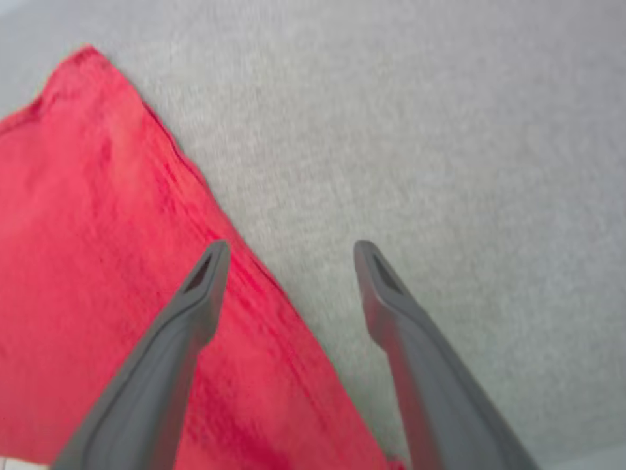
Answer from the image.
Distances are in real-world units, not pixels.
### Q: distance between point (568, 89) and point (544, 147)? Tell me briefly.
Point (568, 89) and point (544, 147) sit about 39 millimetres from each other.

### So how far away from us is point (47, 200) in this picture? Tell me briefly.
The distance between the lens and point (47, 200) is 176 millimetres.

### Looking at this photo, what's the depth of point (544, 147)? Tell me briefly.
The depth of point (544, 147) is 157 millimetres.

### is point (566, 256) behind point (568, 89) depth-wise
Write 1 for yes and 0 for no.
0

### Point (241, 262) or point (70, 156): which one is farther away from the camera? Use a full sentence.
Of point (241, 262) and point (70, 156), the more remote from the camera is point (70, 156).

